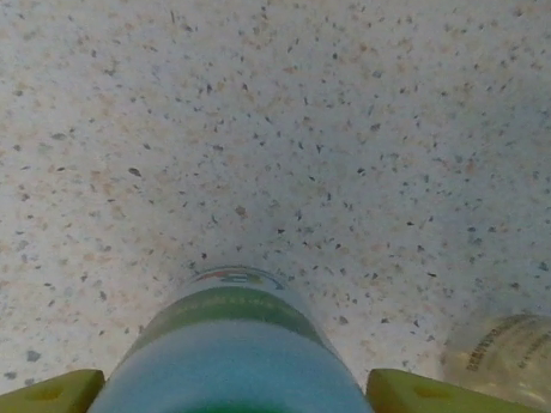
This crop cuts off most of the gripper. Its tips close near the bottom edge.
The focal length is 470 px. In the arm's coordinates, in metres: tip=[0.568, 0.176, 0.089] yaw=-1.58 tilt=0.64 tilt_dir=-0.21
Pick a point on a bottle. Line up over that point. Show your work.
Bottle: pixel (228, 388)
Going straight down, the gripper lands at: (236, 393)
Gap right in the image ~ -0.006 m
Gap up in the image ~ 0.007 m
Image right, in the arm's axes = (cos(yaw), sin(yaw)) = (cos(-1.58), sin(-1.58)) = (-0.009, -1.000)
Image up, in the arm's axes = (-sin(yaw), cos(yaw)) = (1.000, -0.009)
Move = gap right * image right + gap up * image up = -0.006 * (-0.009, -1.000) + 0.007 * (1.000, -0.009) = (0.007, 0.006) m
Goal = tip + move = (0.568, 0.176) + (0.007, 0.006) = (0.575, 0.182) m
Length of the move = sqrt(0.007**2 + 0.006**2) = 0.009 m
Already lined up (within 0.02 m)? 0.009 < 0.02, so yes
